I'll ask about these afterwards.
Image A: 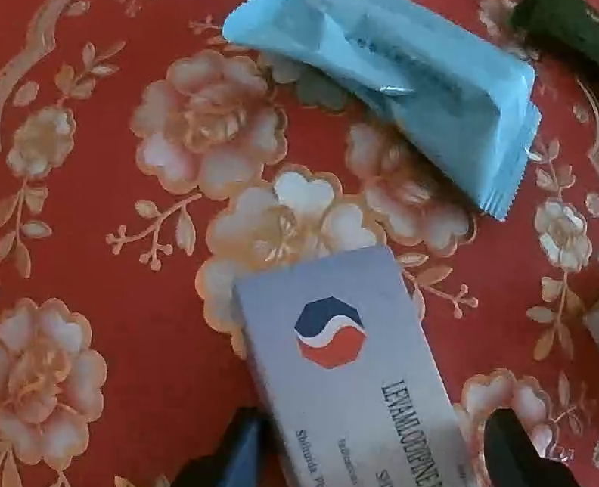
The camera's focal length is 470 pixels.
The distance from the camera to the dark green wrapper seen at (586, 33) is 180 millimeters.
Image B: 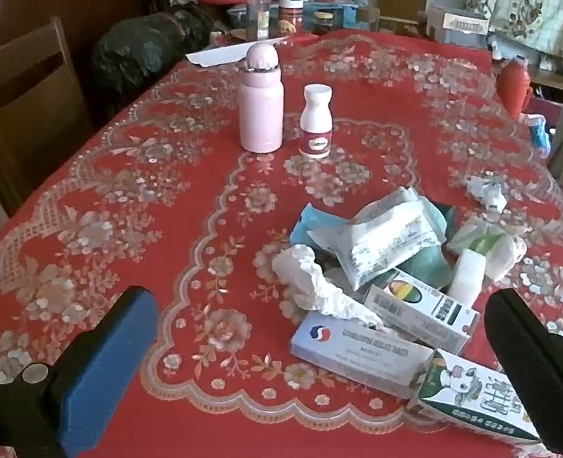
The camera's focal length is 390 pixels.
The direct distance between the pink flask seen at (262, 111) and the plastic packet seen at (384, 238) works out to 284 millimeters.
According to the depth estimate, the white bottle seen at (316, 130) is 557 millimeters from the camera.
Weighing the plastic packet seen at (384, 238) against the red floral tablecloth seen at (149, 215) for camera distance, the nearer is the plastic packet.
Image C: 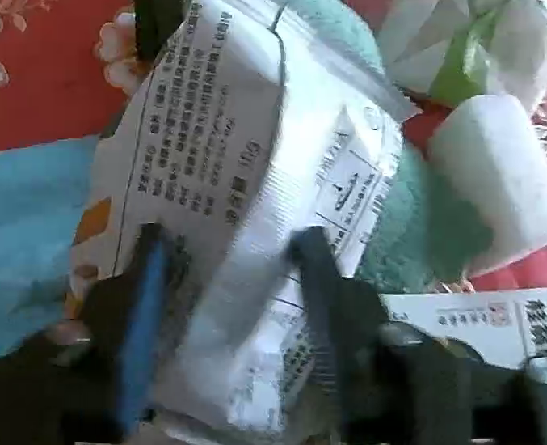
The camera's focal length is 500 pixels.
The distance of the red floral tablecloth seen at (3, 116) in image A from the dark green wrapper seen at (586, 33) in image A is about 258 millimeters.
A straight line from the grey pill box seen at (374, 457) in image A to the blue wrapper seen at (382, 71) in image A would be 119 millimeters long.
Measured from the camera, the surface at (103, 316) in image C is 88 millimeters away.
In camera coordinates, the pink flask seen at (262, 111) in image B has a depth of 551 millimeters.
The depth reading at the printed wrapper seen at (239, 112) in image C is 111 millimeters.
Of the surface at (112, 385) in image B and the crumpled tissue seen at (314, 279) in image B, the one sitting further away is the crumpled tissue seen at (314, 279) in image B.
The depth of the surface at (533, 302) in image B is 367 millimeters.
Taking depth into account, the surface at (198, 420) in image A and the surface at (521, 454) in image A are 85 millimeters apart.
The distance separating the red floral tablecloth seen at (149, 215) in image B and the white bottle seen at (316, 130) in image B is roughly 265 millimeters.
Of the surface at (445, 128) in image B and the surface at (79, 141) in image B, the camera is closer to the surface at (445, 128) in image B.
